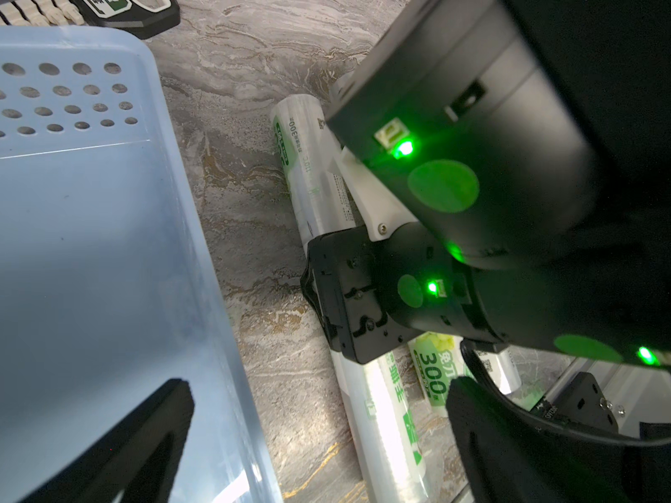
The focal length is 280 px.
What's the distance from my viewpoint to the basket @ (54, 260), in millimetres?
About 178 mm

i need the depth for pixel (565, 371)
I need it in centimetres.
About 35.8 cm

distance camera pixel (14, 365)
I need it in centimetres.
About 16.2 cm

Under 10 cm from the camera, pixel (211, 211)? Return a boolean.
False

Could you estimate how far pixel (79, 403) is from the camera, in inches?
About 6.7 in

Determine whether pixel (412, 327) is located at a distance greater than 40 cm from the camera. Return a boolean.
False

